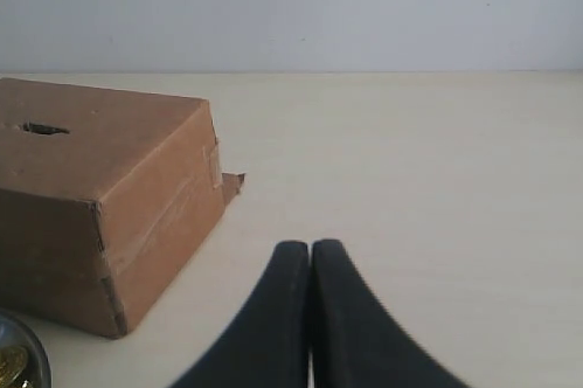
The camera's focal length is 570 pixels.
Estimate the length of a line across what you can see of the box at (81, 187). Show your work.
Physical size ≈ 17.5 cm
Edge pixels: (67, 324), (92, 88)
Apparent size = √((92 − 67)² + (324 − 88)²) = 237 px
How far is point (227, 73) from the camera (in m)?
0.760
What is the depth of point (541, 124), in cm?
58.9
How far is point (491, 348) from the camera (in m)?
0.353
